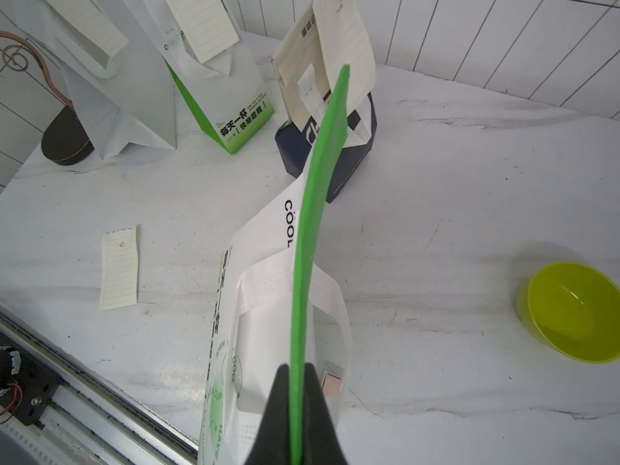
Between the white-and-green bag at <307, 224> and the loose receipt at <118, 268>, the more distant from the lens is the loose receipt.
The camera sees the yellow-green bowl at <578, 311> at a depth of 35 centimeters.
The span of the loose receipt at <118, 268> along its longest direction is 13 centimeters.
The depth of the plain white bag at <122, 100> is 42 centimeters.
